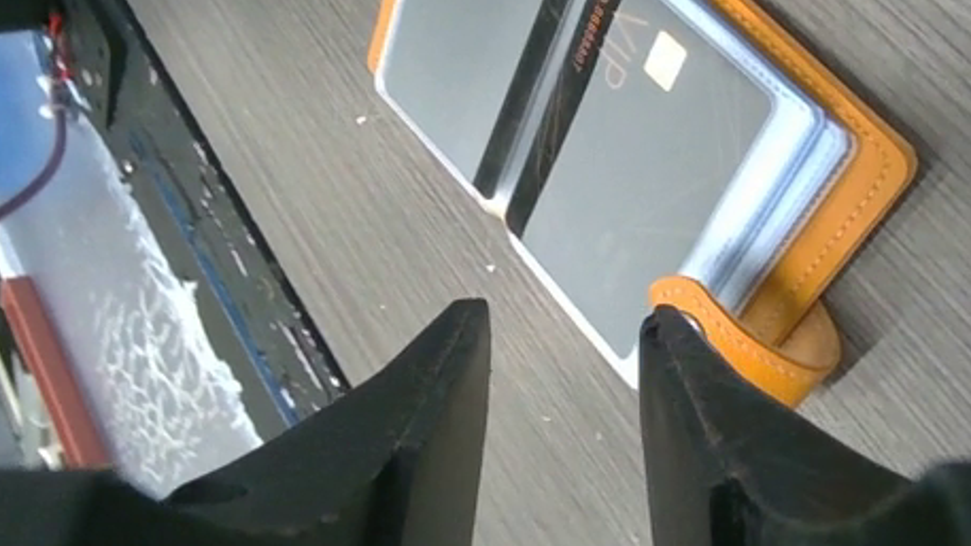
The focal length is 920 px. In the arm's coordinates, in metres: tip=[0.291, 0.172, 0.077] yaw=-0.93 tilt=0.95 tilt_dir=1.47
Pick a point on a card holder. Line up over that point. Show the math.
Card holder: pixel (772, 338)
Where the gripper would land: (770, 239)
Gap right in the image ≈ 0.000 m
Gap up in the image ≈ -0.023 m
Image right, in the arm's axes = (cos(yaw), sin(yaw)) = (cos(-0.93), sin(-0.93)) = (0.598, -0.802)
Image up, in the arm's axes = (-sin(yaw), cos(yaw)) = (0.802, 0.598)
Move = gap right × image right + gap up × image up = 0.000 × (0.598, -0.802) + (-0.023) × (0.802, 0.598) = (-0.018, -0.014) m
Target = tip + move = (0.291, 0.172) + (-0.018, -0.014) = (0.273, 0.158) m
Distance to move = √((-0.018)² + (-0.014)²) = 0.023 m
Lined up before the move (within 0.02 m)? 0.023 ≥ 0.02, so no
